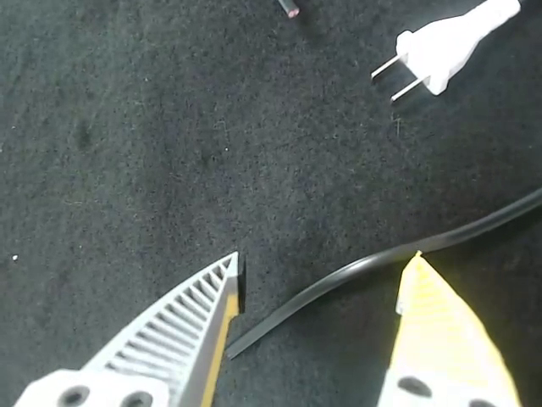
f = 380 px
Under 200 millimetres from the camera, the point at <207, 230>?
yes

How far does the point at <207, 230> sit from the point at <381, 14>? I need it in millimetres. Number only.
110

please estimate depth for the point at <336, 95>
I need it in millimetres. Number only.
151

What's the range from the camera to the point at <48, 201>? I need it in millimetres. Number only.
179

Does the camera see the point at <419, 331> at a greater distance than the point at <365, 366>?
no

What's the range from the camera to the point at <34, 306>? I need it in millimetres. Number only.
174

